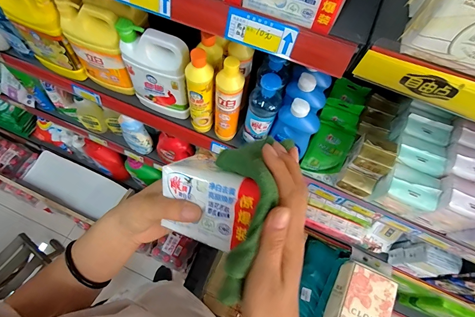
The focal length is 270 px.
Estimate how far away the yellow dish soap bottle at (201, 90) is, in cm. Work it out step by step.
Edge pixels: (199, 47), (199, 132)
Real span ≈ 17.9 cm
Apparent span = 132 - 47 = 85 px
Distance = focal length · real span / apparent span = 270 · 17.9 / 85 = 56.9 cm
